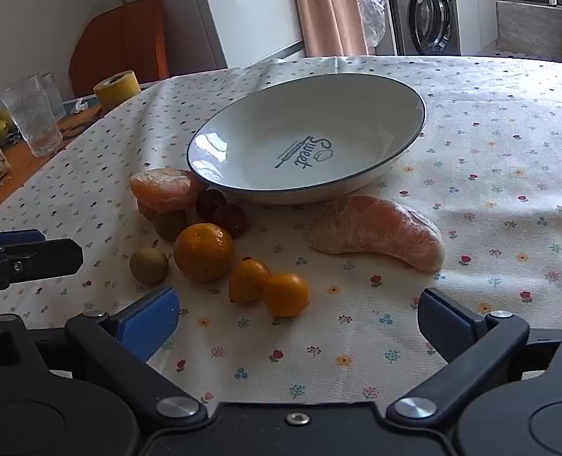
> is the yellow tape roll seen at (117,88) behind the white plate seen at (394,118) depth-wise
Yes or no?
yes
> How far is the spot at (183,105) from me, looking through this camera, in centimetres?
56 cm
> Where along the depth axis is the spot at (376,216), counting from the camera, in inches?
10 in
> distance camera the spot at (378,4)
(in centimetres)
138 cm
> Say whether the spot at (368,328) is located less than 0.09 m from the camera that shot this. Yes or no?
no
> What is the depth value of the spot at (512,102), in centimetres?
35 cm
